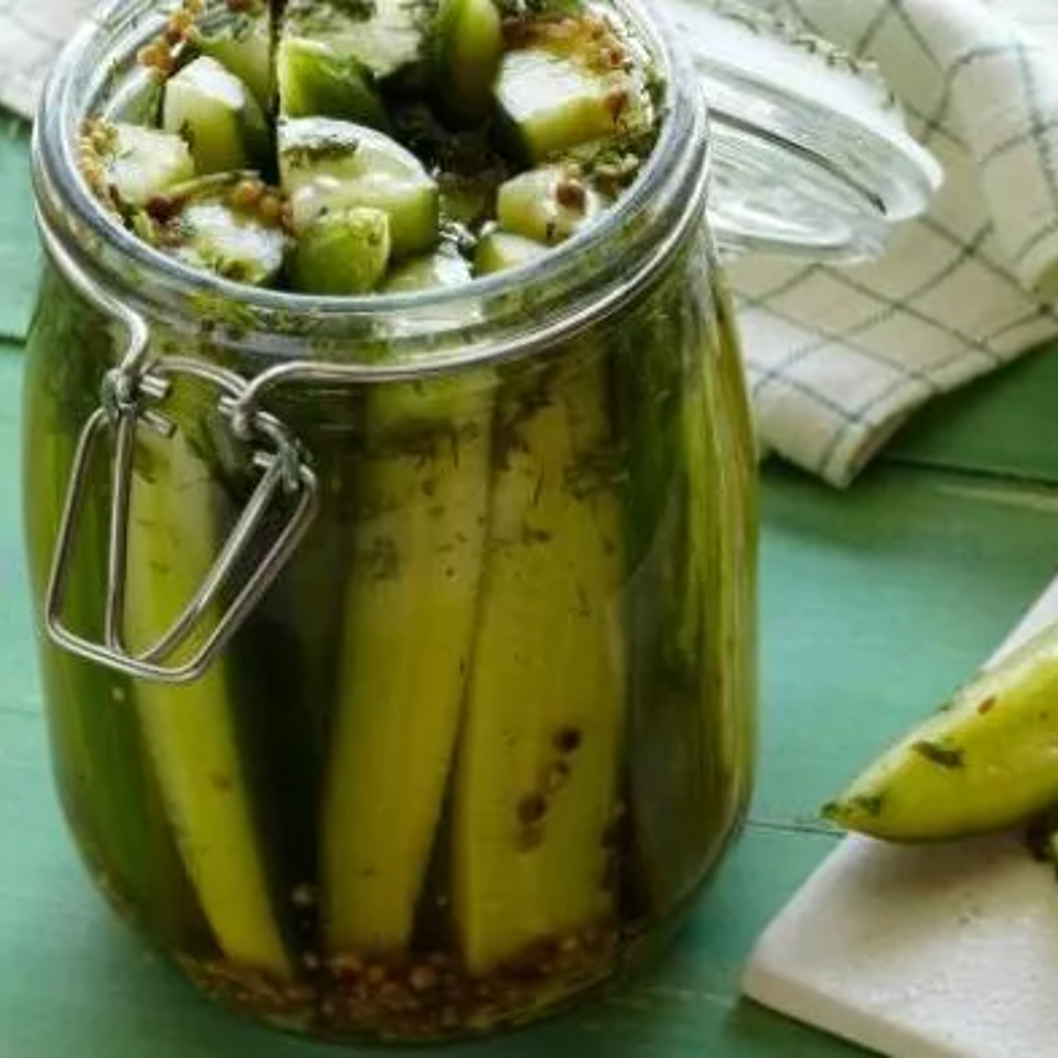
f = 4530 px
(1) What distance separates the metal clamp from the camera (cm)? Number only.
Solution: 55.7
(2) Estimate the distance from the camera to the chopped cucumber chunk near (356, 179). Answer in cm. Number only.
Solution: 55.8
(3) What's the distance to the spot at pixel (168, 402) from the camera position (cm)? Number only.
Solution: 56.5
